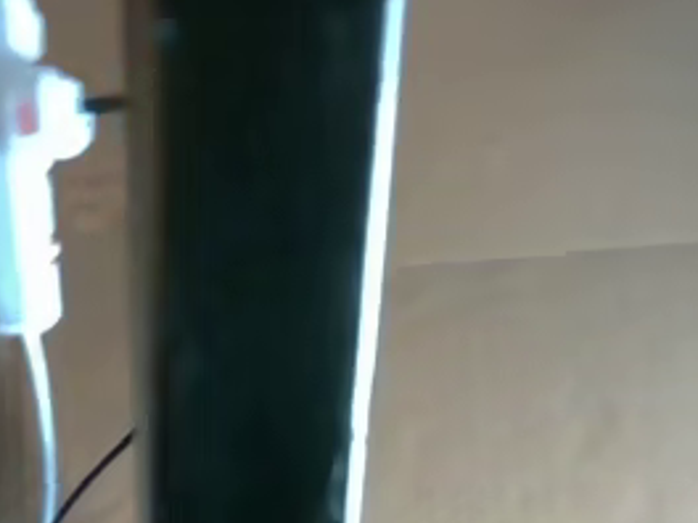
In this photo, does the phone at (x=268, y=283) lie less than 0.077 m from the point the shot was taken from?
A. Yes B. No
A

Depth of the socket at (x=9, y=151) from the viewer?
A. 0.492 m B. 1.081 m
A

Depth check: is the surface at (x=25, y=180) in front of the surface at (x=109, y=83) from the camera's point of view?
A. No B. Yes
B

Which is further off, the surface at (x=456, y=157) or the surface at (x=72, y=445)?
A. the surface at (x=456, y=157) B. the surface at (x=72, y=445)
A

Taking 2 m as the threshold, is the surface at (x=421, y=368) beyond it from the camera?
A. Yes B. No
B

